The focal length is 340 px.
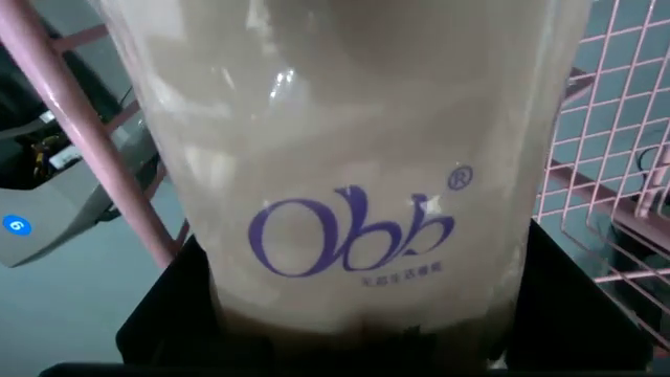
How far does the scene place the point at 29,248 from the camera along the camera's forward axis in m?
0.718

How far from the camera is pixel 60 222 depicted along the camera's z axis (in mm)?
688

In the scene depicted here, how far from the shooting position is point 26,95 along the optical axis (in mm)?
581

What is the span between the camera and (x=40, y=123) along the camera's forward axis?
0.597 metres

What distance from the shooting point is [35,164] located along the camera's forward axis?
680 mm

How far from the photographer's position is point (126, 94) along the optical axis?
22.41 inches

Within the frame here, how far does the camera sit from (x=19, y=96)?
1.899 ft
